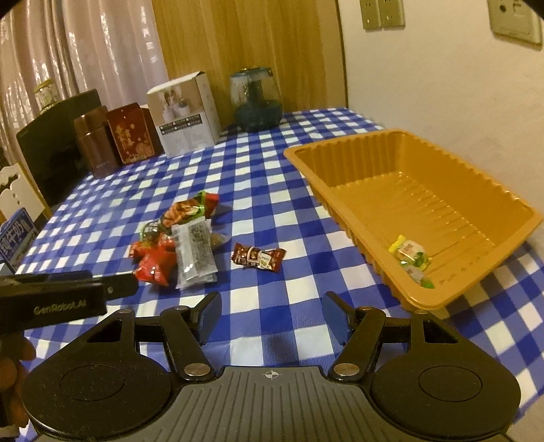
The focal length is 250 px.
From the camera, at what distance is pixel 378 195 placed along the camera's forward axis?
1.065 feet

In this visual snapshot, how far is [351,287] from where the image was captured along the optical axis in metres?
0.22

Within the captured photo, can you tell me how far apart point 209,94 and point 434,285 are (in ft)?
2.12

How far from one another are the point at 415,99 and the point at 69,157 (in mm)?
1077

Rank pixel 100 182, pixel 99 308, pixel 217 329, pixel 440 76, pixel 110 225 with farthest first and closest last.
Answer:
pixel 100 182, pixel 110 225, pixel 440 76, pixel 217 329, pixel 99 308

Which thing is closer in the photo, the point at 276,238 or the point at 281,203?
the point at 276,238

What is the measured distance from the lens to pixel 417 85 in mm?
357

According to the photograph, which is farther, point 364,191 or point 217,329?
point 364,191

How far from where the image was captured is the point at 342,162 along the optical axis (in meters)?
0.34

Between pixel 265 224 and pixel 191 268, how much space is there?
11.0cm

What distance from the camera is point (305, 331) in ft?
0.65

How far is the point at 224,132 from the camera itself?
0.65 metres

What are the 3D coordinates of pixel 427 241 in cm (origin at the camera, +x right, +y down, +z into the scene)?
(17.4, 0.8, 24.4)

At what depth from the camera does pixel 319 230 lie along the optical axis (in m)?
0.29

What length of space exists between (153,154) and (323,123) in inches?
17.75

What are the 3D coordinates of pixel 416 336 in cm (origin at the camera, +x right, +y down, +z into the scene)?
(4.7, 3.3, 6.8)

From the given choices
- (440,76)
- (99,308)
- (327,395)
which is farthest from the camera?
(440,76)

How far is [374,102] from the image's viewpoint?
1.765 feet

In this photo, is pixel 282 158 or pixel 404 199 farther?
pixel 282 158

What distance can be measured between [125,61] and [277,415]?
173.4 cm

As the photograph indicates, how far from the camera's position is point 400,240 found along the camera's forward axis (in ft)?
0.79

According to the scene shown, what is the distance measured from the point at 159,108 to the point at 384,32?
21.20 inches

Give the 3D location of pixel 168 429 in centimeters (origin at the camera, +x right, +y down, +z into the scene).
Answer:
(-2.0, 3.8, 3.6)
